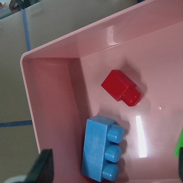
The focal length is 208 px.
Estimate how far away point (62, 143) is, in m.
0.332
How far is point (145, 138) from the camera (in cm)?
32.4
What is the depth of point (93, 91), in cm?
36.4
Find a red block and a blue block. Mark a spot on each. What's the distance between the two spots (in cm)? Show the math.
Red block: pixel (120, 86), depth: about 30.4 cm
Blue block: pixel (102, 147), depth: about 32.5 cm
Offset in the image plane: about 10.0 cm
Depth offset = 32.5 - 30.4 = 2.1 cm
Distance = sqrt(offset in the image plane^2 + depth offset^2) = sqrt(10.0^2 + 2.1^2) = 10.2 cm
